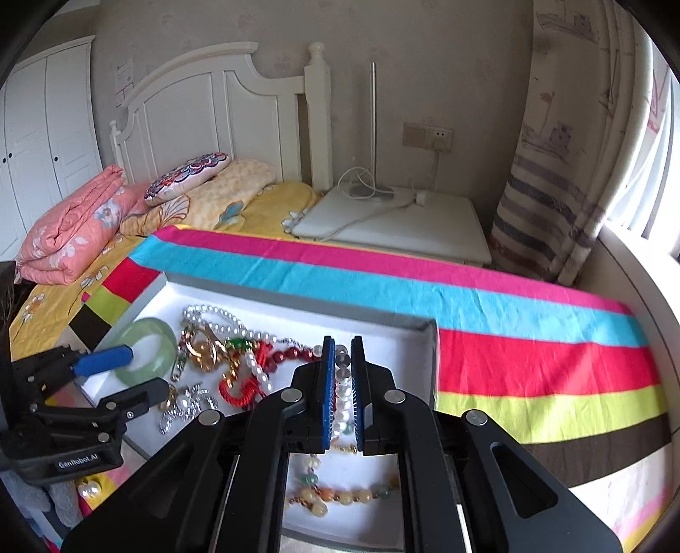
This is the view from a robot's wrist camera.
Q1. Estimate how far from the lens pixel x=392, y=151 is. I need it in mm.
A1. about 855 mm

Q2. Report the depth value at pixel x=470, y=124. I need it in mm.
A2. about 706 mm

Q3. Would you say pixel x=442, y=121 or pixel x=327, y=183 is farther from the camera?
A3. pixel x=327, y=183

Q4. Would you say pixel x=488, y=309 is behind pixel x=293, y=186, depth-wise, from the camera's view? (yes/no)
A4. no

